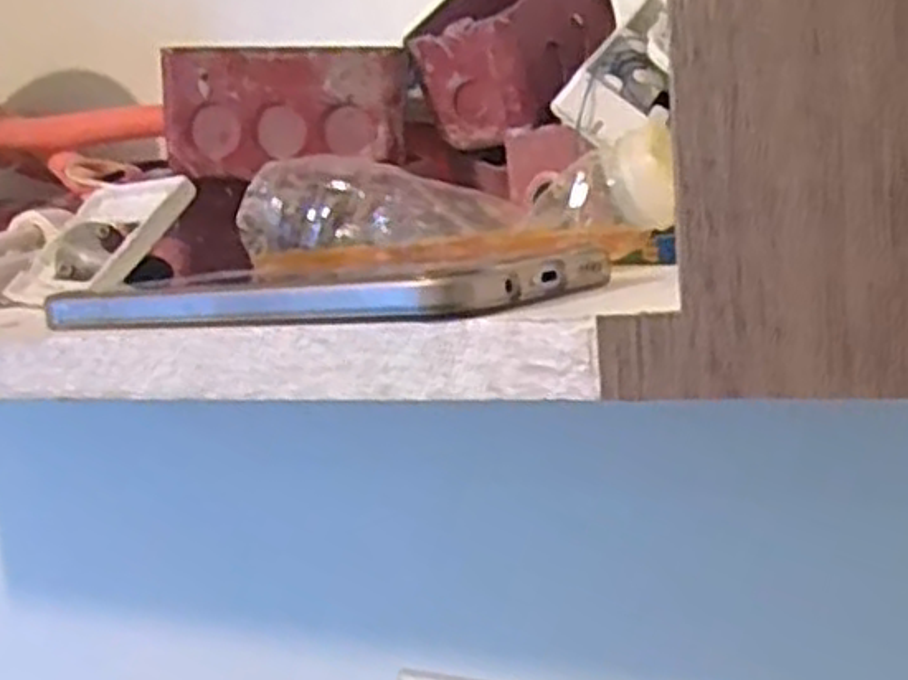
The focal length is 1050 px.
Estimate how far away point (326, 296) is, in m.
0.299
